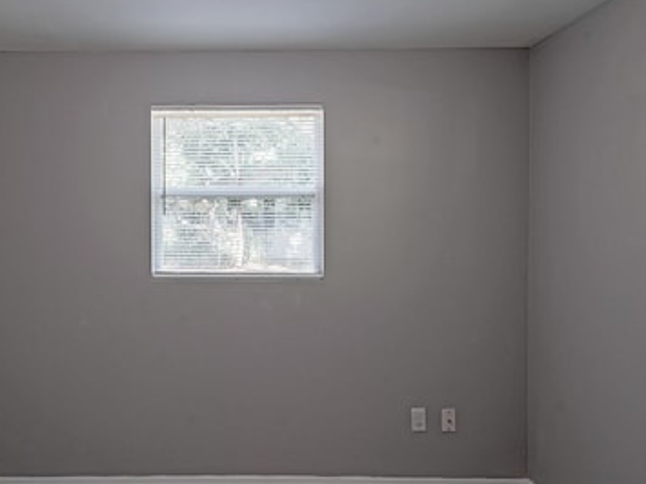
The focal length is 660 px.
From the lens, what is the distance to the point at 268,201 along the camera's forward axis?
3.69 m

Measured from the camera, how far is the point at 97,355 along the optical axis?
3526 mm

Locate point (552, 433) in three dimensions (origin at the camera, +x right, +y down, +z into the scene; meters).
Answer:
(1.16, 0.99, 3.56)

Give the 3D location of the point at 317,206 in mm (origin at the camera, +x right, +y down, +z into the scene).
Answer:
(-39, -197, 3696)

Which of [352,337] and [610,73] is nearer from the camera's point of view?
[610,73]

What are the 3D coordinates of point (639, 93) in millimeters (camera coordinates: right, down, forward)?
(1252, -593, 2835)

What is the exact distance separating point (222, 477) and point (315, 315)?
1.04 m

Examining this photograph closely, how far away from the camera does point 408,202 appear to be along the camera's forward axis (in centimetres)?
373

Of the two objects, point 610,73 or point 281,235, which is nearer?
point 610,73

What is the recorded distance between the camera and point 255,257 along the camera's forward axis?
3682mm

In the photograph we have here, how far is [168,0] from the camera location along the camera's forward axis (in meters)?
2.78

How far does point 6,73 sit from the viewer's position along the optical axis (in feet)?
11.3

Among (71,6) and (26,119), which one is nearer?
(71,6)

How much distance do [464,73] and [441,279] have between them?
113 cm

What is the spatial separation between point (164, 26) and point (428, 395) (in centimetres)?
240

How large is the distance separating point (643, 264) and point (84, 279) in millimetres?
2672

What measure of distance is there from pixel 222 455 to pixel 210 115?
1899mm

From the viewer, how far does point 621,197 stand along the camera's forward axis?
2.96 metres

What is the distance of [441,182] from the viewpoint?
3745 mm

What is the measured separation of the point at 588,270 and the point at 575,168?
492mm

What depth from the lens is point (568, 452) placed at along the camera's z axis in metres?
3.40
